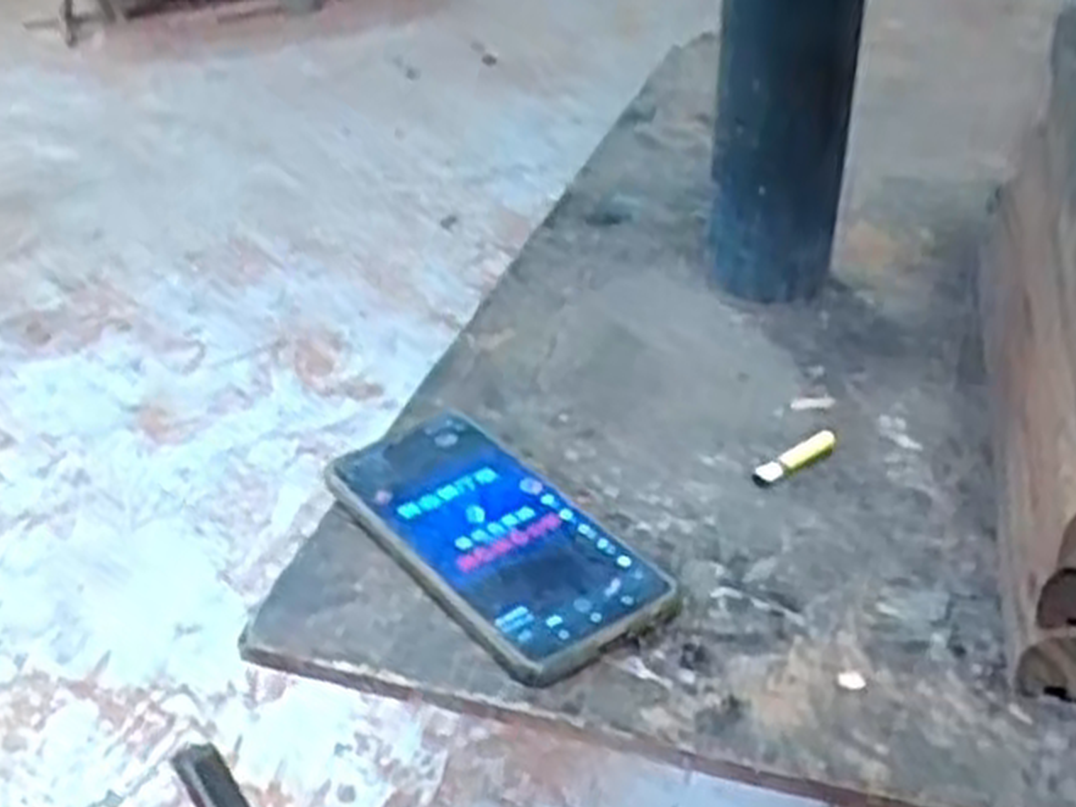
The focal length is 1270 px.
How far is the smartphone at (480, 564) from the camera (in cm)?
54.8
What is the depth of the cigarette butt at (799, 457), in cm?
58.4
